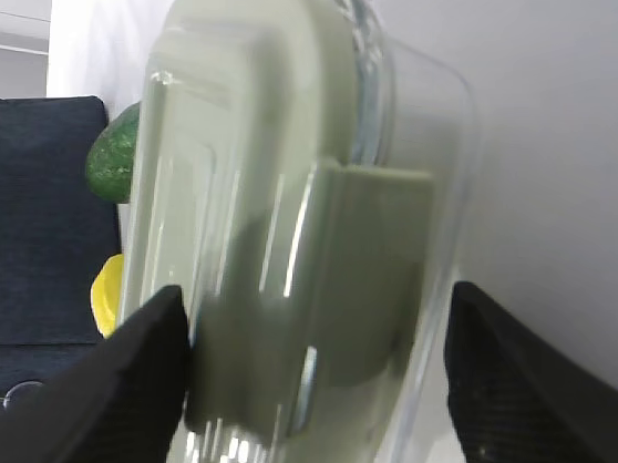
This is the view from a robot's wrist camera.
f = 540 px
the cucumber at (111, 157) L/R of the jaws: Left
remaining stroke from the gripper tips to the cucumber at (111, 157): 0.18 meters
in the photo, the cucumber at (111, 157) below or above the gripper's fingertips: Above
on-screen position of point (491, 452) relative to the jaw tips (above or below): Below
